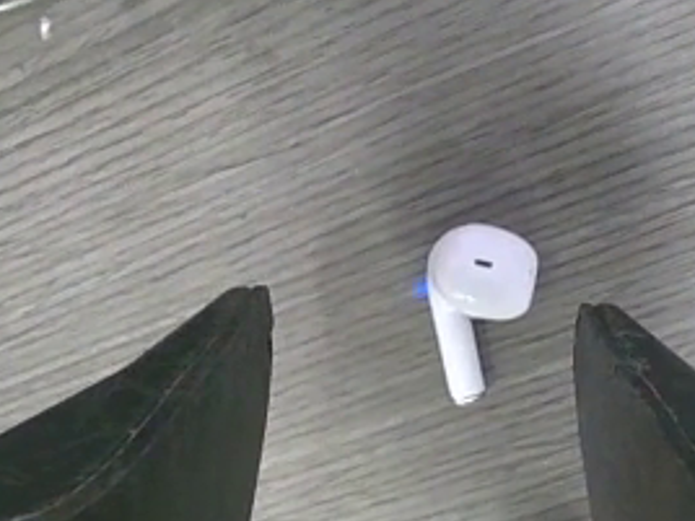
| the surface at (92, 320) distance to camera (mm) | 198 |
| the surface at (403, 159) z-depth (mm) | 173 |
| dist the surface at (92, 320) to the surface at (403, 159) (mm) | 69 |
